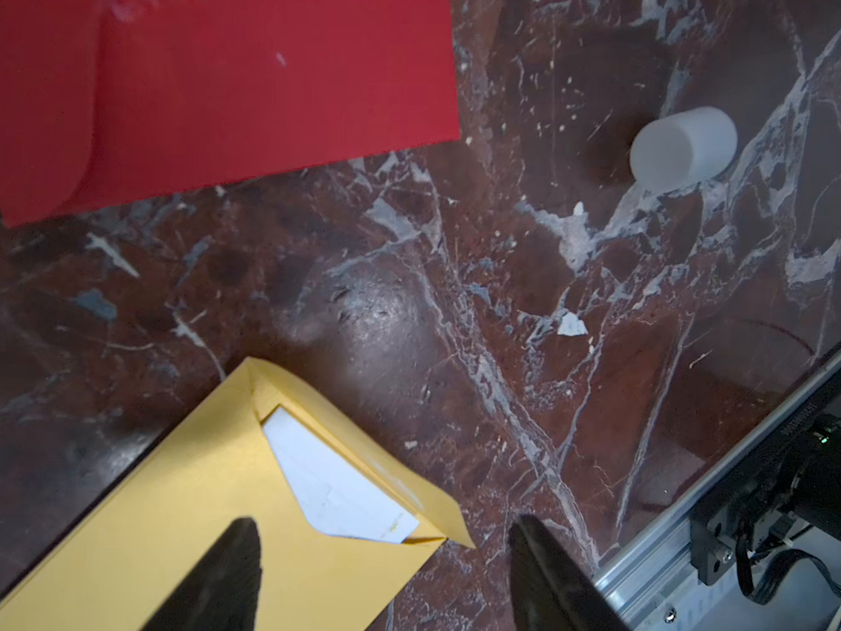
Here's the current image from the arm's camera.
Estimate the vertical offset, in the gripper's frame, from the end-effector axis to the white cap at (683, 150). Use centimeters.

6.6 centimeters up

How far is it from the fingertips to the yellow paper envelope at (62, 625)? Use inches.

3.7 inches

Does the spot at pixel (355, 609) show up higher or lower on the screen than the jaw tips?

lower

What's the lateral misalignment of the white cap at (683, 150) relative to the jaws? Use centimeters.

9.8 centimeters right

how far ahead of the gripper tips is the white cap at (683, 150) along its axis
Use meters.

0.083 meters

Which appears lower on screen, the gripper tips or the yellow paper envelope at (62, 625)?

the yellow paper envelope at (62, 625)

